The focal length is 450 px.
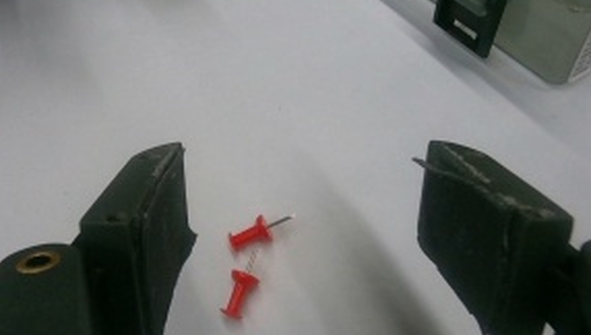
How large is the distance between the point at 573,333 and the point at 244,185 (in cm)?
10.9

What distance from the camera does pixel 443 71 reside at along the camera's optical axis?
0.17 metres

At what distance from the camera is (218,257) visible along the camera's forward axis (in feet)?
0.47

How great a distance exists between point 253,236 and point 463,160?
0.07 m

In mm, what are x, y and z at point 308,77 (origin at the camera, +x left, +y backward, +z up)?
(-5, -184, 36)

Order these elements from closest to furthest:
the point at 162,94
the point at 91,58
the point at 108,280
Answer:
the point at 108,280, the point at 162,94, the point at 91,58

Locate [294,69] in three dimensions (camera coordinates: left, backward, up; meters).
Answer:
(0.001, -0.188, 0.041)

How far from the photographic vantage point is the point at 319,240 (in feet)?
0.46

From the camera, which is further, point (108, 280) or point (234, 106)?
point (234, 106)

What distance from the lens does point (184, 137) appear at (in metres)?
0.18

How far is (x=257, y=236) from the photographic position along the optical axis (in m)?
0.14

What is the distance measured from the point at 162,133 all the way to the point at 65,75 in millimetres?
75

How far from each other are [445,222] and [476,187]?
1.3 cm

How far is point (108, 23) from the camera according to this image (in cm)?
23.5

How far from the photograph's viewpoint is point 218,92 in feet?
0.62

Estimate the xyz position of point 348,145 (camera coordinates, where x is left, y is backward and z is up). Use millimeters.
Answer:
(-18, -160, 8)

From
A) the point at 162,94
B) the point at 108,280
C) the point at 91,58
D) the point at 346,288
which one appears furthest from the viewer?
the point at 91,58

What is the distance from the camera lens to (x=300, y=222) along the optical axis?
145 millimetres

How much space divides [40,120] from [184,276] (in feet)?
0.38

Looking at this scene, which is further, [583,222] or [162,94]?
[162,94]

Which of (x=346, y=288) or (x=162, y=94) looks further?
(x=162, y=94)

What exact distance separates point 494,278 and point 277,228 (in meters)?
0.08

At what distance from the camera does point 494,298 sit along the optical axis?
0.08 m
